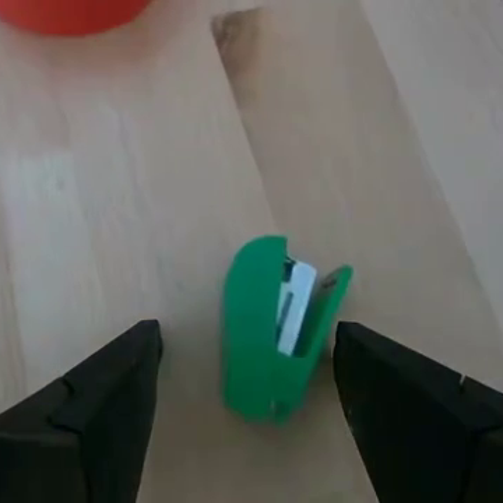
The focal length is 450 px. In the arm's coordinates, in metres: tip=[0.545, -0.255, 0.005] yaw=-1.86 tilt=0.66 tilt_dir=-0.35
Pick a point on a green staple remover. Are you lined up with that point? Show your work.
Green staple remover: at (270, 329)
Going straight down, the gripper lands at: (242, 335)
Gap right in the image ≈ 0.003 m
Gap up in the image ≈ -0.001 m
Image right, in the arm's axes = (cos(yaw), sin(yaw)) = (cos(-1.86), sin(-1.86)) = (-0.285, -0.958)
Image up, in the arm's axes = (-sin(yaw), cos(yaw)) = (0.958, -0.285)
Move = gap right × image right + gap up × image up = 0.003 × (-0.285, -0.958) + (-0.001) × (0.958, -0.285) = (-0.002, -0.003) m
New position = tip + move = (0.545, -0.255) + (-0.002, -0.003) = (0.543, -0.258) m
Length of the move = √((-0.002)² + (-0.003)²) = 0.004 m
Lined up (within 0.02 m)? 0.004 < 0.02, so yes
